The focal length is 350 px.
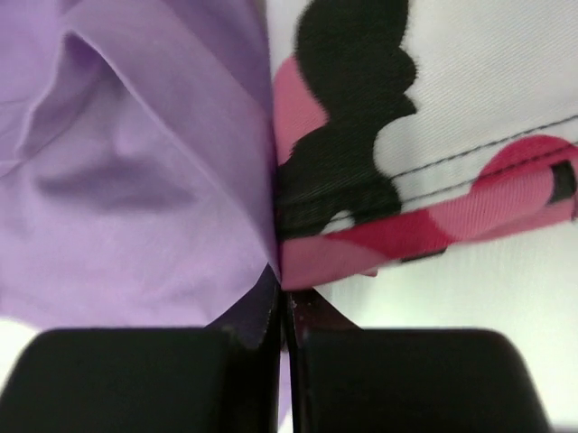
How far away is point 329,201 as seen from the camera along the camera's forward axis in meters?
0.117

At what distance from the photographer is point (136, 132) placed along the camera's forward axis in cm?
14.5

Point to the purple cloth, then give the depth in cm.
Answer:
(135, 180), 15.3 cm

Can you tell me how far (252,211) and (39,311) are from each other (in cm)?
14.7

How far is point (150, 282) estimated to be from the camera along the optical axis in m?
0.170

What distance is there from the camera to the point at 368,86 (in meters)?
0.112

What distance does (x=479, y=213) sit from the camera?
11.0 cm

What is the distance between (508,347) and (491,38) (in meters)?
0.107

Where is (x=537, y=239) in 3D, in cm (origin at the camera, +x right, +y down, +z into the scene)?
(11.1, 1.0, 15.5)

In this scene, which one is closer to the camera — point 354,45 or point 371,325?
point 354,45

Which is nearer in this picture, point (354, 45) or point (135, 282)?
point (354, 45)

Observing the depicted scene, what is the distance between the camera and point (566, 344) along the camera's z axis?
6.73 inches

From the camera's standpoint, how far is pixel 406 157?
0.112m

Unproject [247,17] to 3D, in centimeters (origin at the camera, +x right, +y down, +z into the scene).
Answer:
(-1.5, -7.4, 13.0)

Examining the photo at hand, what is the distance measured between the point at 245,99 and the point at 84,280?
122 millimetres

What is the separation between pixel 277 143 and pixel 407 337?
0.344 feet

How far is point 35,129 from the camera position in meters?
0.145
